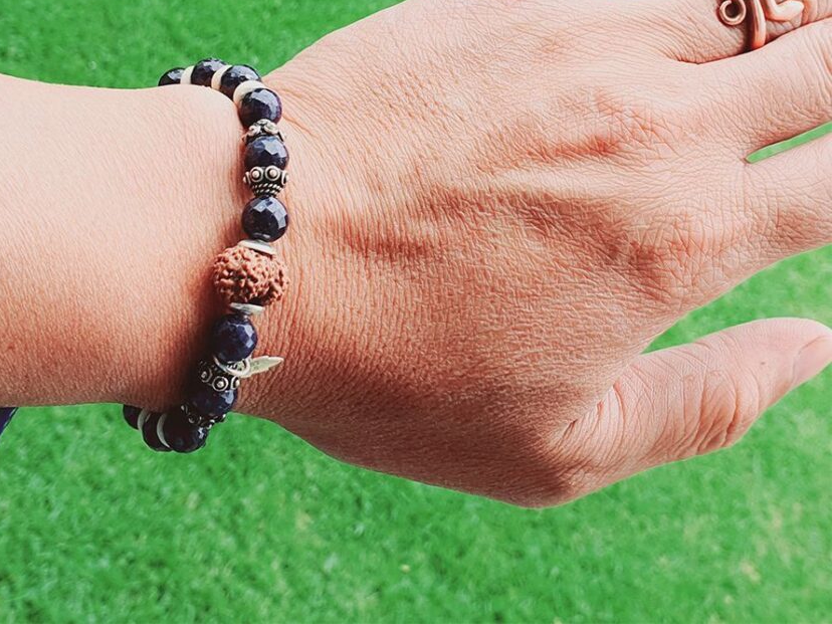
Input: Give the depth of point 721,126 relative to the camera.
(A) 17.2 centimetres (B) 26.7 centimetres
Output: B
Input: point 647,26 further from lens than point 43,449
(A) No (B) Yes
Output: A
Input: Let me know the depth of the beaded bracelet.
(A) 36.9 centimetres (B) 10.1 centimetres (C) 24.0 centimetres (D) 15.6 centimetres
Output: C
Input: What is the distance between the camera and point 662,107?
(A) 53.6 centimetres (B) 26.5 centimetres (C) 13.2 centimetres (D) 108.2 centimetres
Output: B
Input: Distance, point 43,449 to the beaded bracelet near 233,264?
(A) 17.6 centimetres (B) 10.4 centimetres
Output: A
